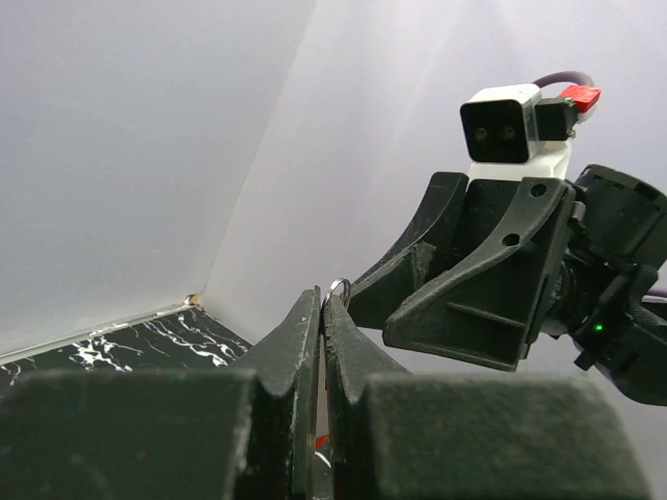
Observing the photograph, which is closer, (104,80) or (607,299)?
(607,299)

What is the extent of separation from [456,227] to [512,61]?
0.48m

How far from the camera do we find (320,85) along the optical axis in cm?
72.5

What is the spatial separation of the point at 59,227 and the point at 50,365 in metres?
0.17

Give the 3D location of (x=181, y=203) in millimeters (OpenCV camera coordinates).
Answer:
(-242, -83, 686)

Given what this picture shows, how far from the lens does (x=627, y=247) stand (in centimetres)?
25.2

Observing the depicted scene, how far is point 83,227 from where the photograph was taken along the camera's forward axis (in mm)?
542

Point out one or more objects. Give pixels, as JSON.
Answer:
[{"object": "thin silver keyring", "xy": [337, 282]}]

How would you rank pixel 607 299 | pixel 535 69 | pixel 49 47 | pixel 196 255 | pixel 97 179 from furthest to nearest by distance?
pixel 196 255
pixel 535 69
pixel 97 179
pixel 49 47
pixel 607 299

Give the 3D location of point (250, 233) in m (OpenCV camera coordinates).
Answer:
(-0.148, -0.037, 0.806)

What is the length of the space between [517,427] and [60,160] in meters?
0.56

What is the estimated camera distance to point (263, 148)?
2.563ft

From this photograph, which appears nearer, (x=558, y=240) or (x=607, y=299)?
(x=558, y=240)

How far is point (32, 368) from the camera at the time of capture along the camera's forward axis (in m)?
0.49

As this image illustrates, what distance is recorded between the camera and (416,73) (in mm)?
656

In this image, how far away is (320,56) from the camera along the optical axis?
0.72m

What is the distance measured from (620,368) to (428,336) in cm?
16.9

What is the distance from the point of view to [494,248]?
195 millimetres
